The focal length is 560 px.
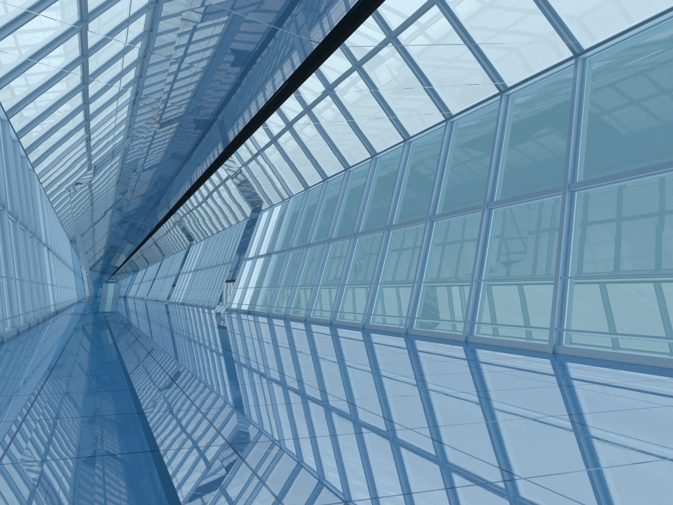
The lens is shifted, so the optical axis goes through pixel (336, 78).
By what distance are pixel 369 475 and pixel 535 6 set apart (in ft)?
18.4

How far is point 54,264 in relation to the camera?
19.7 metres

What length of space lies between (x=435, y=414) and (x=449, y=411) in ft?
0.50

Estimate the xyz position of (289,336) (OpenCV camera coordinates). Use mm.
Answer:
(-834, 4566, 9878)

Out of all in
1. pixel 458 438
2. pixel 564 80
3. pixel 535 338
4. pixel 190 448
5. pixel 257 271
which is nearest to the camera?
pixel 190 448

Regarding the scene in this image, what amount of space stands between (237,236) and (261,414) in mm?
48288

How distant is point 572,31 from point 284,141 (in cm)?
627

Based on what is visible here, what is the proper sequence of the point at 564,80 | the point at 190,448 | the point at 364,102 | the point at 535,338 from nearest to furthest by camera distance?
the point at 190,448
the point at 364,102
the point at 535,338
the point at 564,80

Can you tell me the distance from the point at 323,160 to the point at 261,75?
7649 millimetres

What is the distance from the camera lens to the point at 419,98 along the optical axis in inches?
407

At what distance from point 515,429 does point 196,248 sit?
129 feet

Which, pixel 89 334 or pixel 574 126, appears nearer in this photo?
pixel 574 126

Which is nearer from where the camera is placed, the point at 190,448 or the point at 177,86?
the point at 190,448

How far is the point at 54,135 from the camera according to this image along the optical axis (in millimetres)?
13531

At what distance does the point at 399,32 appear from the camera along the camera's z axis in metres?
6.77

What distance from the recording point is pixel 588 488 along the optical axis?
2.17 m

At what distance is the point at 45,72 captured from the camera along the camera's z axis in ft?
31.6

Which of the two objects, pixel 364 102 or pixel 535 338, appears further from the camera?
pixel 535 338

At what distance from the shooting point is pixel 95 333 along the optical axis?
10.2m

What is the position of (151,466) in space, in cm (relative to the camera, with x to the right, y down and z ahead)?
(-80, 167, 240)

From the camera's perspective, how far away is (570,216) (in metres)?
8.16

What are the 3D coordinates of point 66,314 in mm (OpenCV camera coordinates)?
(-9148, 7986, 18868)

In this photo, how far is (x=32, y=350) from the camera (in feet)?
23.3
